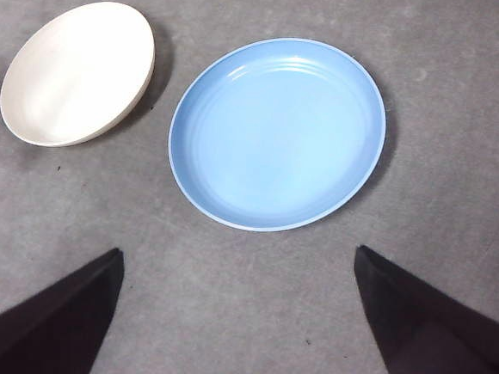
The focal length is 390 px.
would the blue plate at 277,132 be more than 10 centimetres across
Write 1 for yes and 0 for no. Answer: 1
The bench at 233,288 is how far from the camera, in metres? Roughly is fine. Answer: 0.33 metres
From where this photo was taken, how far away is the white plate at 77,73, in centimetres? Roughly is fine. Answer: 48 centimetres
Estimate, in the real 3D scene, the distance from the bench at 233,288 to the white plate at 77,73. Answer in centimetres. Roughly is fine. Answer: 33 centimetres
